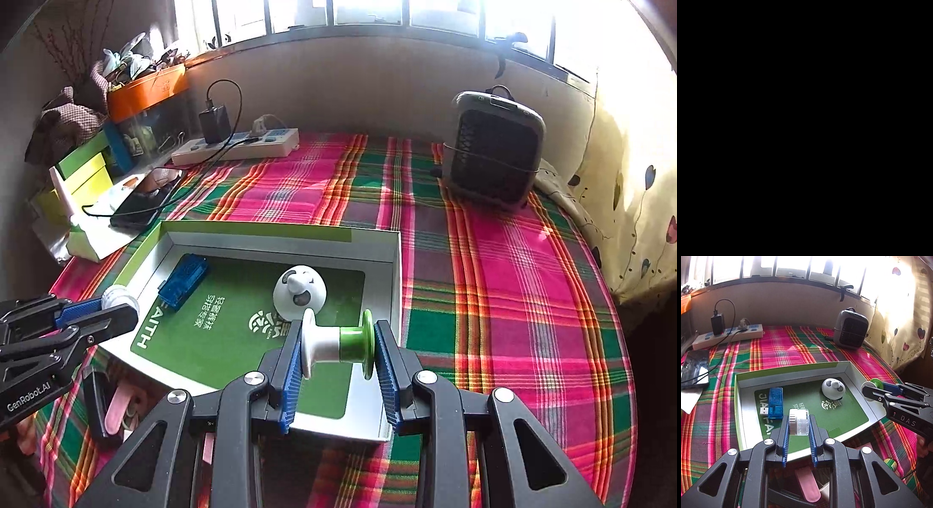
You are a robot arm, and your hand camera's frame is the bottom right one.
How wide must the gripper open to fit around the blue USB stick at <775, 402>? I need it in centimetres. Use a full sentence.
A grasp on the blue USB stick at <775, 402> requires a jaw opening of about 2.1 cm.

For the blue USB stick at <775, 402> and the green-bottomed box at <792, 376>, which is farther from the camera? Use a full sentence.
Between the blue USB stick at <775, 402> and the green-bottomed box at <792, 376>, the greater distance from the camera belongs to the green-bottomed box.

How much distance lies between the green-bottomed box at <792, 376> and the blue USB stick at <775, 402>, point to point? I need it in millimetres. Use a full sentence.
The vector from the green-bottomed box at <792, 376> to the blue USB stick at <775, 402> has a length of 69 mm.

